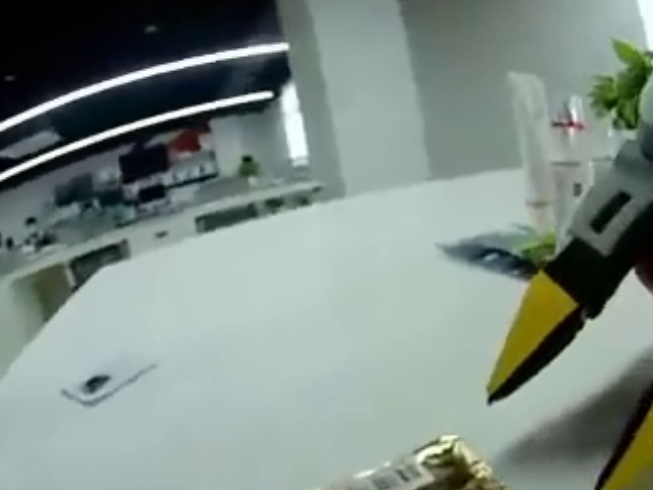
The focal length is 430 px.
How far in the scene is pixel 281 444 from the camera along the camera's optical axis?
176 mm

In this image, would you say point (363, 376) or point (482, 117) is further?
point (482, 117)

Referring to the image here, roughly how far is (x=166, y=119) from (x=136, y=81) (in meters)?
0.709

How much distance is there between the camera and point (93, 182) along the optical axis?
202.06 inches

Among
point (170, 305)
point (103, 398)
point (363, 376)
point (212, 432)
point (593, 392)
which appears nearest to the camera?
point (593, 392)

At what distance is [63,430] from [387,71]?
3.103 meters

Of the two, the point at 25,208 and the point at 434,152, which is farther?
the point at 25,208

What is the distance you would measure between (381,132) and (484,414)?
9.701 feet

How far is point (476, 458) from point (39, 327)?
2.913m

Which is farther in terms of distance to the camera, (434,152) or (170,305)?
(434,152)

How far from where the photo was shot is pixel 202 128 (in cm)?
543.4

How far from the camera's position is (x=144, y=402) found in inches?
9.54

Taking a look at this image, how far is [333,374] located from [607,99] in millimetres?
1141

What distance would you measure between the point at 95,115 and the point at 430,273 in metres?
5.854

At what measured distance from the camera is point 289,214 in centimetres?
112.2

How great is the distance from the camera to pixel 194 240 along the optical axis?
103.9 cm

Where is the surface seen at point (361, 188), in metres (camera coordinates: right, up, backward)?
(0.243, 0.399, -2.982)

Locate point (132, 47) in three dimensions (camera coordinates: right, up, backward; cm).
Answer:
(-194.5, 212.3, -375.1)

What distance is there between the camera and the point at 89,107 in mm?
4905

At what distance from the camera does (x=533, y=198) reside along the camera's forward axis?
0.450 m

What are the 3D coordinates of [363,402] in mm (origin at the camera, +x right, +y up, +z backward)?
(18, -76, -198)

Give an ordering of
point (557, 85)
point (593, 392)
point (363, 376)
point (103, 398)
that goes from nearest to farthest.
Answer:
point (593, 392)
point (363, 376)
point (103, 398)
point (557, 85)

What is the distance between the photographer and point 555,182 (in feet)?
1.380
